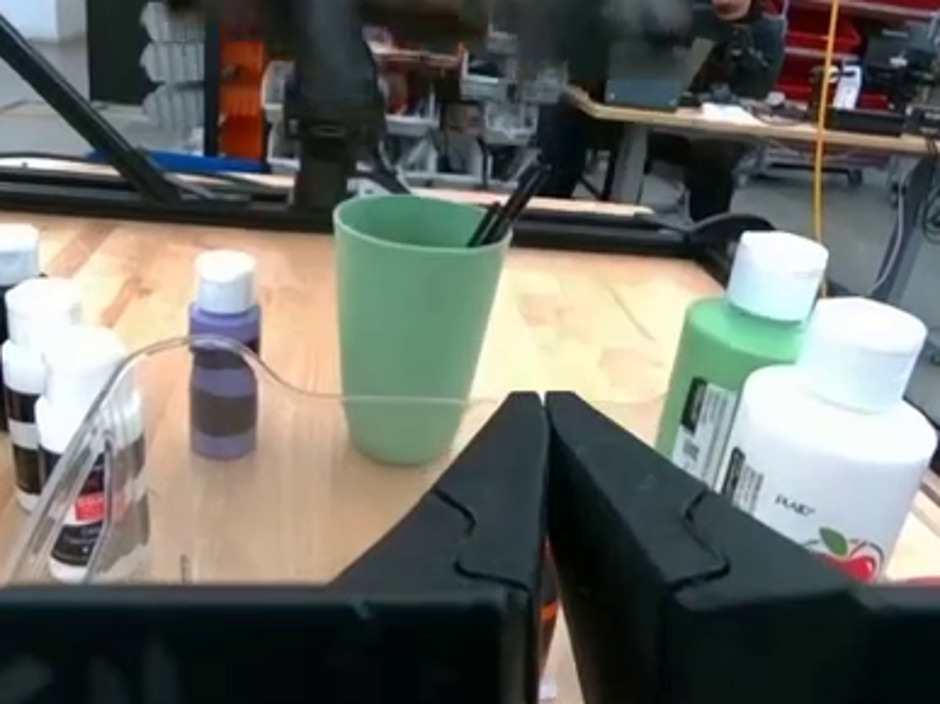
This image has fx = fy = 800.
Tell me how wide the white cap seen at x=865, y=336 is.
0.029 meters, roughly.
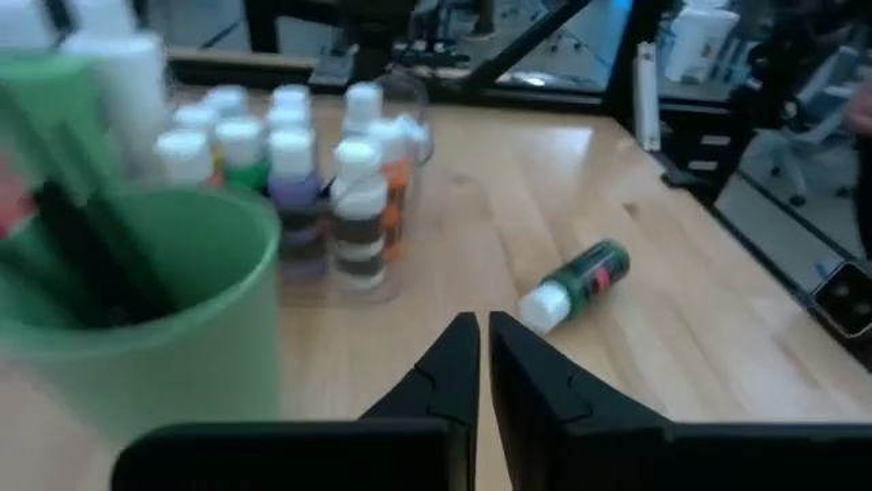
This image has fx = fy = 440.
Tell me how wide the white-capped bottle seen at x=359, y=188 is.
0.030 meters, roughly.
